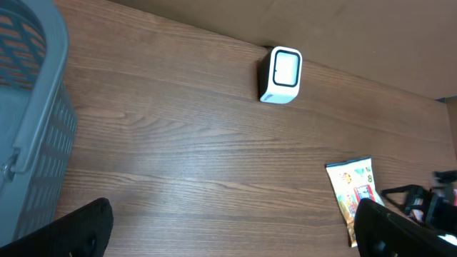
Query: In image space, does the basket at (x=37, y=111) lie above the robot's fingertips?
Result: yes
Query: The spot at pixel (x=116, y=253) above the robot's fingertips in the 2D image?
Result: no
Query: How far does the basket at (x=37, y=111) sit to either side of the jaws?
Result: left: 16.2 centimetres
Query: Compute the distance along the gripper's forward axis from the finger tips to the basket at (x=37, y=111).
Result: about 11.0 centimetres
